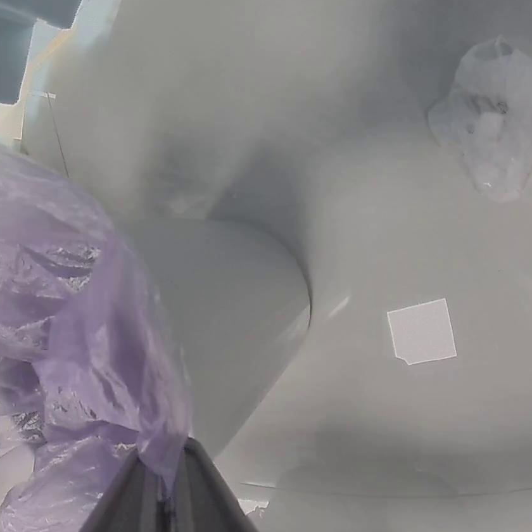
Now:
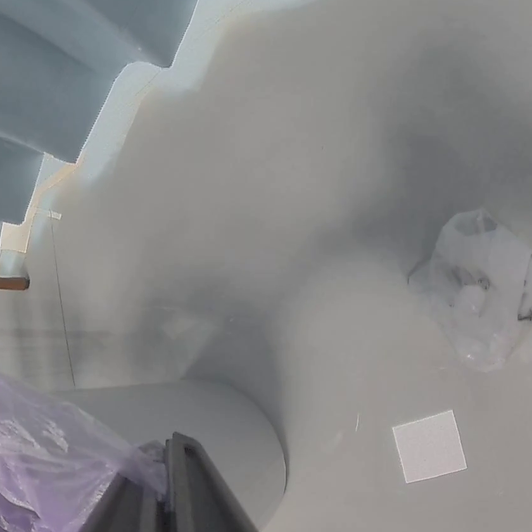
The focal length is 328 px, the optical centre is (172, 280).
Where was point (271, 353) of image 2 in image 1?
[291, 191]
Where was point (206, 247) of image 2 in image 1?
[219, 93]
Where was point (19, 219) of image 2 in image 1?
[13, 98]
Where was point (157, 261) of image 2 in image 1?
[168, 114]
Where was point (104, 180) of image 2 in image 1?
[103, 43]
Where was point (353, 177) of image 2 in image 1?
[370, 18]
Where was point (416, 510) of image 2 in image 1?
[435, 342]
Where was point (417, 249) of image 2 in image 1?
[434, 87]
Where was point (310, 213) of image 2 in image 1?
[327, 53]
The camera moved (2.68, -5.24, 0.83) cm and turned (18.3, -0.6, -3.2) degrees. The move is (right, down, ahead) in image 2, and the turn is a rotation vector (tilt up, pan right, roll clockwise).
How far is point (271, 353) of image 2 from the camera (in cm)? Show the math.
In image 1: (291, 191)
Lens distortion: too large to triangulate
Depth by eye ≈ 31.4 cm
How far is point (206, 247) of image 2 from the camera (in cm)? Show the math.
In image 1: (219, 93)
Lens distortion: too large to triangulate
Depth by eye ≈ 37.9 cm
